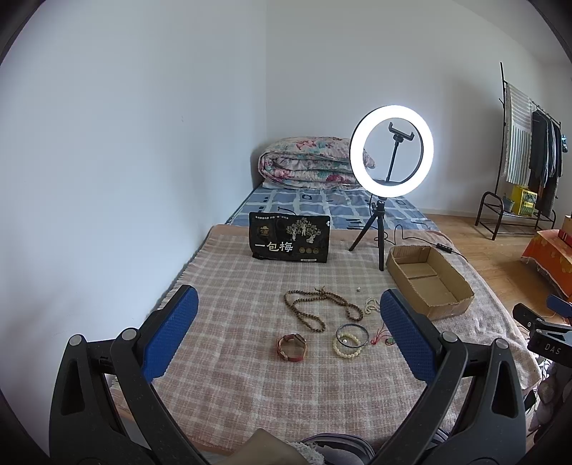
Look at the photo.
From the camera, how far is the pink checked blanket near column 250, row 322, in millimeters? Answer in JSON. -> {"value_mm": 444}
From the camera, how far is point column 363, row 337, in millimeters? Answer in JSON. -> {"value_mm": 397}
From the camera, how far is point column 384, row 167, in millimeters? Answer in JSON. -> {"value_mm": 1780}
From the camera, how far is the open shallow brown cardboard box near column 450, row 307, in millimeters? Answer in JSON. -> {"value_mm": 368}
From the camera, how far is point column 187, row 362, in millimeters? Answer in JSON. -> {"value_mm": 334}
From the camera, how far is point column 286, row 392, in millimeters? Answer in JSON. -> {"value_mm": 297}
